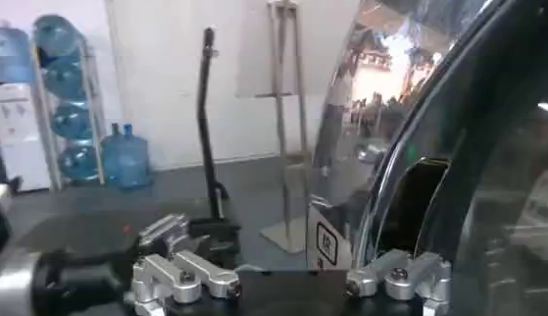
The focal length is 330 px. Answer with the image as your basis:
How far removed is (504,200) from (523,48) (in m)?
0.078

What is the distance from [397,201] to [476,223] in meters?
0.052

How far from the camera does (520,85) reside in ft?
0.502

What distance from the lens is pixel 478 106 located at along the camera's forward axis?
157mm

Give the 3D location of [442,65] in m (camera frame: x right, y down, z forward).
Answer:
(0.077, -0.042, 0.150)

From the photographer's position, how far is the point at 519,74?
15.0 cm

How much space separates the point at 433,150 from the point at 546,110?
0.053 meters

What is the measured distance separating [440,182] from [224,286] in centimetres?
12.1

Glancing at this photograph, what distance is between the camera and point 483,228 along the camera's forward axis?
7.10 inches

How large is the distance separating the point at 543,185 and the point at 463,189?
0.118 feet

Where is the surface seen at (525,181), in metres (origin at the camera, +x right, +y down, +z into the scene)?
(0.129, 0.012, 0.167)

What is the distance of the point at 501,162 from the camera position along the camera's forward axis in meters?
0.169

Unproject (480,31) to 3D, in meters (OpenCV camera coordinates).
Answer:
(0.087, -0.053, 0.138)

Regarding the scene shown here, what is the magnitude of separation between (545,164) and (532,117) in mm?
25

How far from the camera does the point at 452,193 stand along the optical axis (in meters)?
0.173

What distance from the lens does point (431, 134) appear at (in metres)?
0.160

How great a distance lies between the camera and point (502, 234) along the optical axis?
0.177 m

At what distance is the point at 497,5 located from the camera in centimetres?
13.2
